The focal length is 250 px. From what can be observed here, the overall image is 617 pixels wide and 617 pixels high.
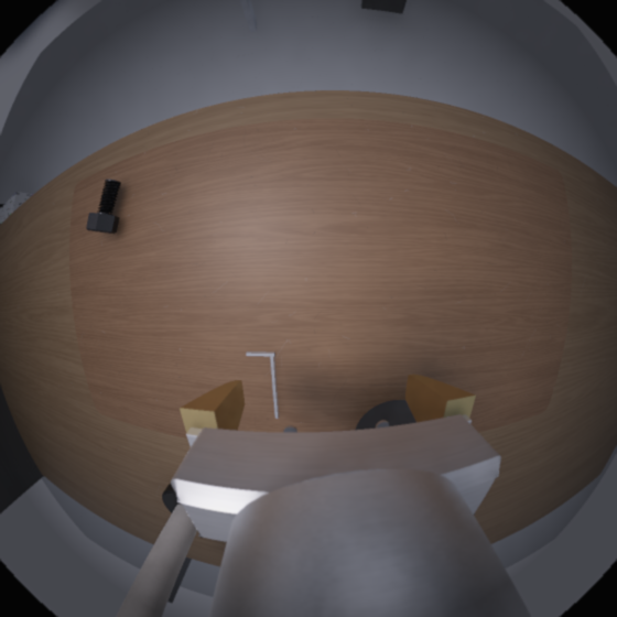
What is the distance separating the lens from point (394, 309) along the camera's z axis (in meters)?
0.19

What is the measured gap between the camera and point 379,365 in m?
0.20

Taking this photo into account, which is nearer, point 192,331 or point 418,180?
point 418,180

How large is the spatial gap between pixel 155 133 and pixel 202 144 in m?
0.07

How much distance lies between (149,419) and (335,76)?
50.78 inches

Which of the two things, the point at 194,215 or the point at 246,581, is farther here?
the point at 194,215

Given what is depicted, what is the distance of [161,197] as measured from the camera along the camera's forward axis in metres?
0.19

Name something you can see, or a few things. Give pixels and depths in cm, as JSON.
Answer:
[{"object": "bolt", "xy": [106, 205], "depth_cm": 16.9}, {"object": "hex key", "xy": [272, 376], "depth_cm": 20.3}]

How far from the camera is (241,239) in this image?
19.0cm

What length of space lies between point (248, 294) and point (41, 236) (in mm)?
364

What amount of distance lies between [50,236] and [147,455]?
335mm

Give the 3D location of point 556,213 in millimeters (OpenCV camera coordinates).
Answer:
(285, -109, 164)

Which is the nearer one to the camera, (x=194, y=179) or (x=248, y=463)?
(x=248, y=463)

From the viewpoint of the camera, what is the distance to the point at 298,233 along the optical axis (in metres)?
0.19

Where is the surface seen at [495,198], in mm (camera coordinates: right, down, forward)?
(177, -104, 171)

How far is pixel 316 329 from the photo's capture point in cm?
19.8

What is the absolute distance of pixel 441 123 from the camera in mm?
163

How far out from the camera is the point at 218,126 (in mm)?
175
